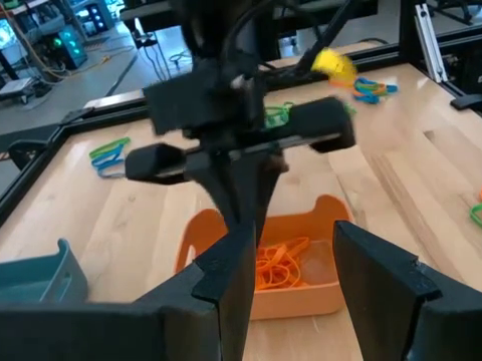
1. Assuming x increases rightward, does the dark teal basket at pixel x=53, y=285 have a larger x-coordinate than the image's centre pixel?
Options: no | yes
no
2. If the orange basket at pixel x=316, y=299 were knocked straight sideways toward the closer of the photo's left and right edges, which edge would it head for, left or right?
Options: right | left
right
